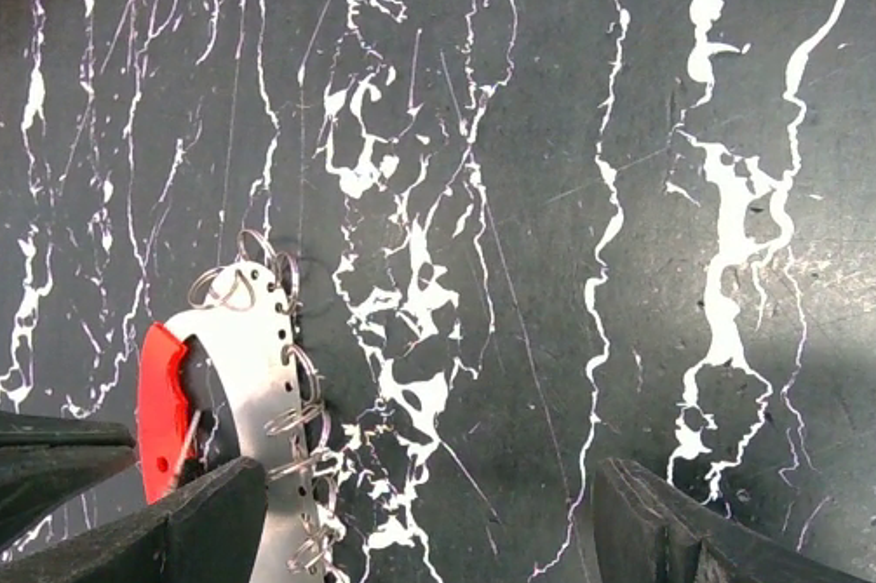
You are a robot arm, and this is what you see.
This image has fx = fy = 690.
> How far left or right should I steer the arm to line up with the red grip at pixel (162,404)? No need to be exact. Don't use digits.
twelve centimetres to the left
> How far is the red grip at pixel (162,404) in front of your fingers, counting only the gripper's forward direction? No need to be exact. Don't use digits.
ten centimetres
